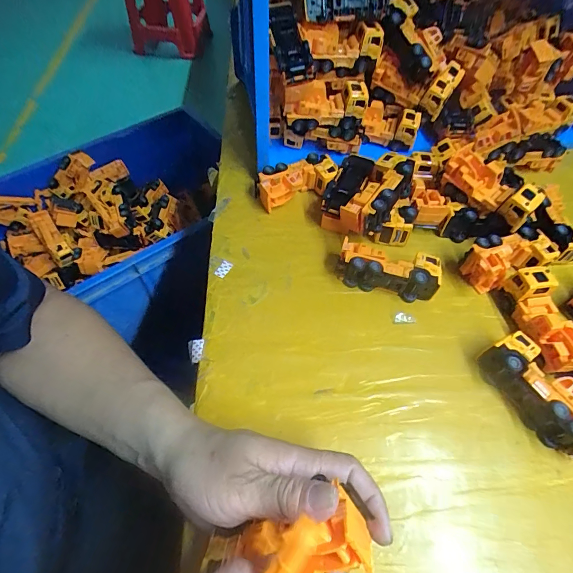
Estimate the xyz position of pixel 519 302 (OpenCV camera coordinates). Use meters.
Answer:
(0.230, 0.016, 0.356)

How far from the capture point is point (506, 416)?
0.317m

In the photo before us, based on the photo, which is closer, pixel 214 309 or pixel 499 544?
pixel 499 544

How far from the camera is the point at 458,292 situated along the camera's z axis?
0.389 meters

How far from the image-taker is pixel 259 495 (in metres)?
0.207

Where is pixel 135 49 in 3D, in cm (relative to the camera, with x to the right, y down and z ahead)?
(-90.3, -142.0, 215.5)

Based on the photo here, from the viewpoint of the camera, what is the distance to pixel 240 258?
40.0cm

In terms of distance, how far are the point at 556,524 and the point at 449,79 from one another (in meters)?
0.472

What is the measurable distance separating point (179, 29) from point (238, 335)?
227.4cm

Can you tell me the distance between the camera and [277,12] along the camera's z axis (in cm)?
42.7

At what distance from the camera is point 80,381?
295 mm

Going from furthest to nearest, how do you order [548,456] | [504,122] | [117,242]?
[117,242], [504,122], [548,456]

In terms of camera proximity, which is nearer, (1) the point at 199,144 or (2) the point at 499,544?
(2) the point at 499,544

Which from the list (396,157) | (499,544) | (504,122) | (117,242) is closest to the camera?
(499,544)

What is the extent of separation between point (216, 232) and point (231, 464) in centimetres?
27.4

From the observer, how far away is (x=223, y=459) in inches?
8.70

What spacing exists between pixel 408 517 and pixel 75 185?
78.3 cm

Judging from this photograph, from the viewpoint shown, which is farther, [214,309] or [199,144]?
[199,144]

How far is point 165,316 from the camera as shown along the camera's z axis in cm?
69.1

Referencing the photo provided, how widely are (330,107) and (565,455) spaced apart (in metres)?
0.429

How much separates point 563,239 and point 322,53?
1.128 ft

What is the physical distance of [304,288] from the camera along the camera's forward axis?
0.382 m

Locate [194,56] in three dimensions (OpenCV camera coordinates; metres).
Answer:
(-0.553, -1.381, 2.164)
